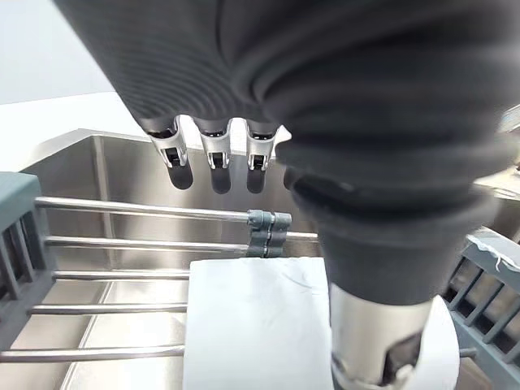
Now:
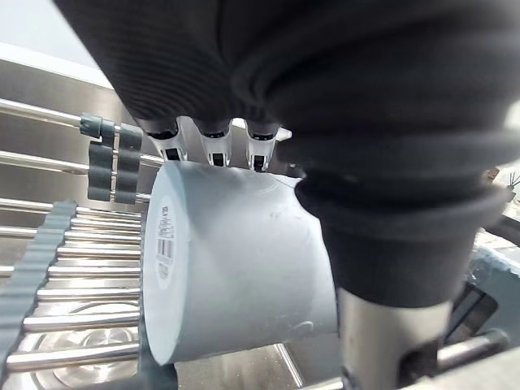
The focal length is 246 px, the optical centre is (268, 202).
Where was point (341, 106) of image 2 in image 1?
on the gripper
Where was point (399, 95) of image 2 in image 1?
on the gripper
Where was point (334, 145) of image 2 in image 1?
on the gripper
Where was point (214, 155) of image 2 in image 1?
on the gripper
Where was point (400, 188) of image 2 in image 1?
on the gripper
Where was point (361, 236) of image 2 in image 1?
on the gripper
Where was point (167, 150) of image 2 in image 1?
on the gripper
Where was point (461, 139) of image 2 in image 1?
on the gripper
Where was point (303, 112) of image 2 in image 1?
on the gripper
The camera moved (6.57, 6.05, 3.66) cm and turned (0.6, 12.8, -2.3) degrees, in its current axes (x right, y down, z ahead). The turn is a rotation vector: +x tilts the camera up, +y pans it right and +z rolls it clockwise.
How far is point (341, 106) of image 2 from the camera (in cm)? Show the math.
Match in image 1: it moves with the camera, so can't triangulate
Estimated depth ≈ 4.6 cm
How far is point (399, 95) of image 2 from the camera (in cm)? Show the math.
Match in image 1: it moves with the camera, so can't triangulate
Estimated depth ≈ 4.1 cm
